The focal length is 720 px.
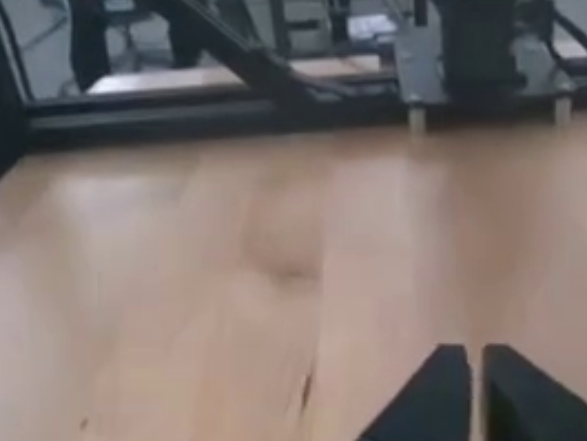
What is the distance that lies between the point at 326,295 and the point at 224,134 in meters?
0.239

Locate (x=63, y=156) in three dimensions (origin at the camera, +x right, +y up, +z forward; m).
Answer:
(-0.167, 0.046, 0.563)

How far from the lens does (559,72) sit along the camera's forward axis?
20.45 inches

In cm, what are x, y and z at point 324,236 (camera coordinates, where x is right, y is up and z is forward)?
(1.9, -0.9, 40.0)

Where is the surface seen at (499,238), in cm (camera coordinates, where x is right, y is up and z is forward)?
(11.1, -0.9, 37.1)

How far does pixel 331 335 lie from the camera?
1.041 ft

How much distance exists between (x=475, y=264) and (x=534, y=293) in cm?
3.8

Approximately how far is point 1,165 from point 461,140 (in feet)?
1.083

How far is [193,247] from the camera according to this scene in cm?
40.8

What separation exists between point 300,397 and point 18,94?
0.377 m

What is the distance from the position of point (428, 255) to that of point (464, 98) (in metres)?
0.183

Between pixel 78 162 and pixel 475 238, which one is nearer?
pixel 475 238

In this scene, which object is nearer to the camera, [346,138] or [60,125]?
[346,138]

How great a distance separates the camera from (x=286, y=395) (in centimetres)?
28.8

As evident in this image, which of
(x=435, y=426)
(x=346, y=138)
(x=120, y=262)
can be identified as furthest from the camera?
(x=346, y=138)

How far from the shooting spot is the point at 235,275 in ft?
1.231

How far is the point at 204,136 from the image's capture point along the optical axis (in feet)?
1.821

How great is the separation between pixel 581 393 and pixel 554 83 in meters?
0.312

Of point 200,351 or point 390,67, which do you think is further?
point 390,67

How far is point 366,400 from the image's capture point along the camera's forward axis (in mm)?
277

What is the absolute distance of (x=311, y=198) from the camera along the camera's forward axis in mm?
445

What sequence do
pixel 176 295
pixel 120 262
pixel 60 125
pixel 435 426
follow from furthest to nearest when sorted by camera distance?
pixel 60 125, pixel 120 262, pixel 176 295, pixel 435 426

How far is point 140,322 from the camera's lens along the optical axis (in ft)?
1.151
